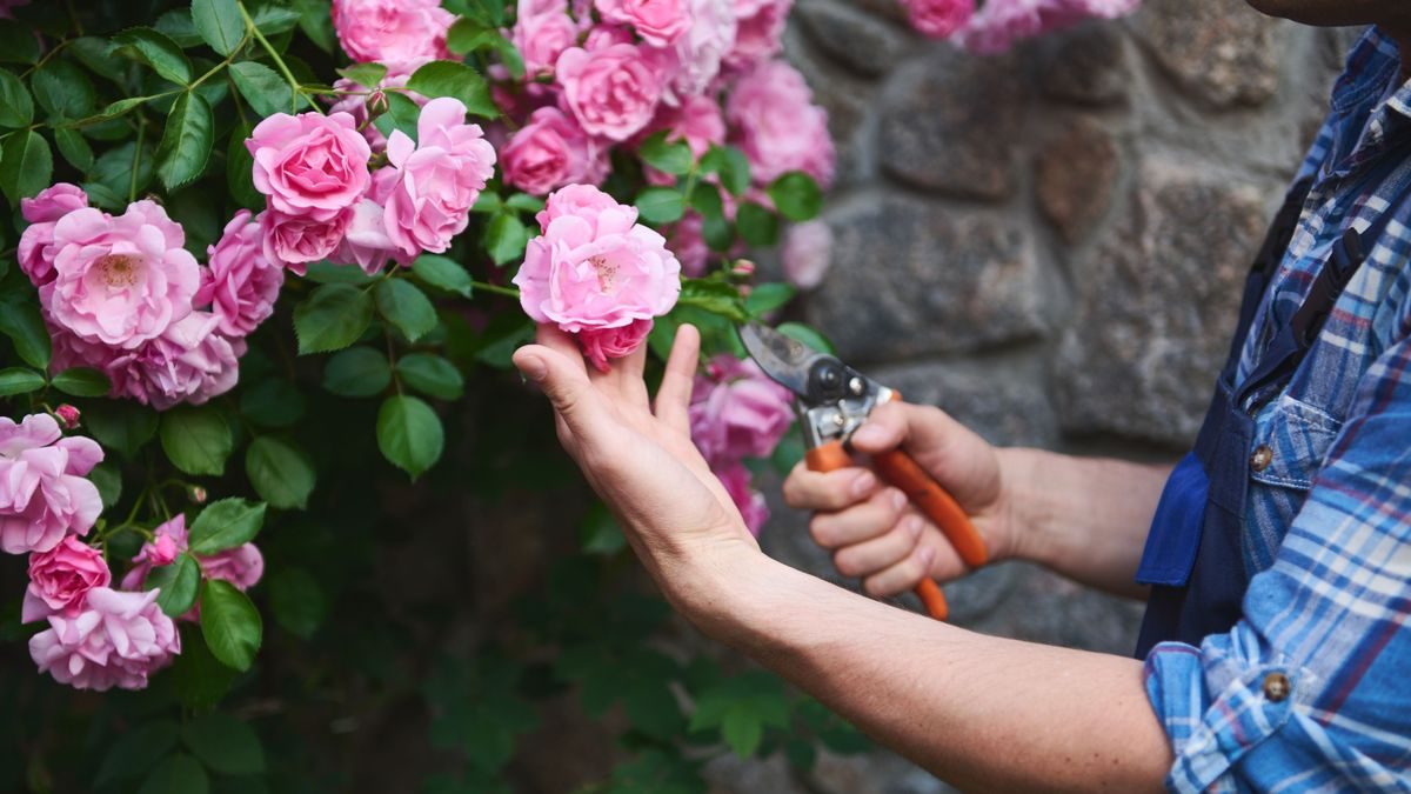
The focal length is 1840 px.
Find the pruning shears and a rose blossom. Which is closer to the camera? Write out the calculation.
Pruning shears: at (835, 424), depth ≈ 114.3 cm
Rose blossom: at (595, 266), depth ≈ 94.3 cm
Comparison: 94.3 < 114.3
Answer: rose blossom
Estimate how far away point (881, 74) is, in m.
1.48
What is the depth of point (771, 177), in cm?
127.1
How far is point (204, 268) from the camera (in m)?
0.96
